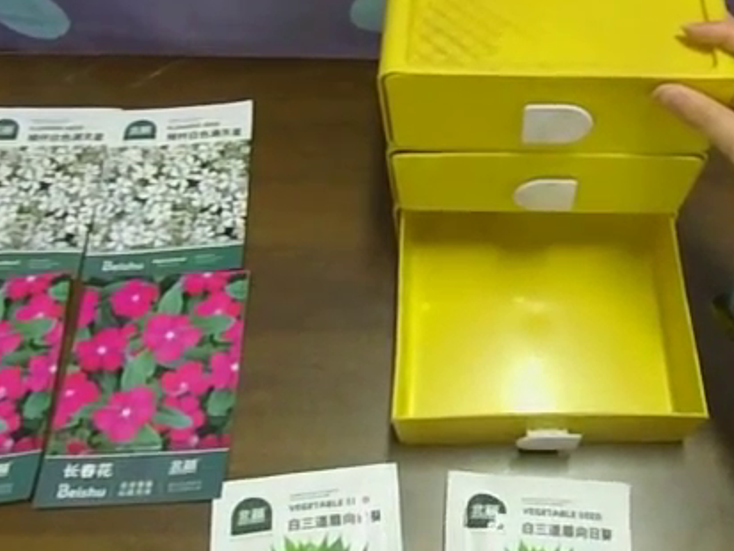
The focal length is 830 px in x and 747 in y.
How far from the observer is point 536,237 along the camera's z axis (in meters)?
0.597

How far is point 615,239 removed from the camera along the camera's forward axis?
0.585 m

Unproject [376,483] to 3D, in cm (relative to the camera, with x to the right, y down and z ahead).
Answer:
(0.8, 14.0, 52.9)

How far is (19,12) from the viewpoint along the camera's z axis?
695 mm

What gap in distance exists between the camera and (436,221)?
0.610 m

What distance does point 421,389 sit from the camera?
560 millimetres

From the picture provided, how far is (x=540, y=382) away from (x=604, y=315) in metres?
0.070

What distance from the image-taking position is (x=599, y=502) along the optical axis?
0.508 metres

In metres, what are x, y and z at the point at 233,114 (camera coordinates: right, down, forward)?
(-0.108, -0.146, 0.693)

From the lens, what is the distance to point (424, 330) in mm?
584

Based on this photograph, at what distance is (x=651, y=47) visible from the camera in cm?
41.4

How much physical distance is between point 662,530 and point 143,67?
1.886ft

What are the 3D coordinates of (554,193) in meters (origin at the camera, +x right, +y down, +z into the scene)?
(0.114, -0.055, 0.496)

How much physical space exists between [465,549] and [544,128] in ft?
0.902

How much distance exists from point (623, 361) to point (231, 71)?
420 millimetres

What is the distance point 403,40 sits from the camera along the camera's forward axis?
428 millimetres
